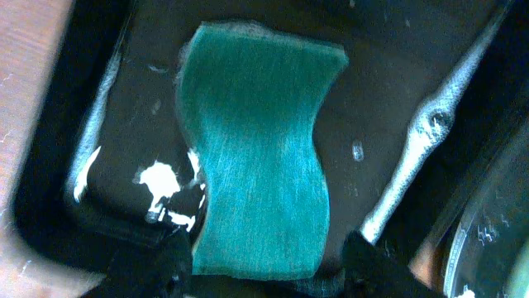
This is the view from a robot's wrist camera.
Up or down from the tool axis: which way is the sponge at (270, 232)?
down
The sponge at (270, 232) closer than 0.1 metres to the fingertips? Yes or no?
yes
